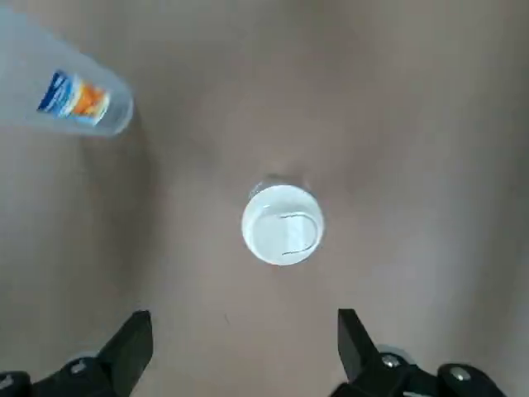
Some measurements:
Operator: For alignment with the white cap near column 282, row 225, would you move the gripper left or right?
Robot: right
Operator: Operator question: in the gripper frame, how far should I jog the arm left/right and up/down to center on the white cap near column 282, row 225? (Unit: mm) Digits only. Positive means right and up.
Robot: [19, 33]
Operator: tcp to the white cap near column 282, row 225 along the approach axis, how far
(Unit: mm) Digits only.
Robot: 51
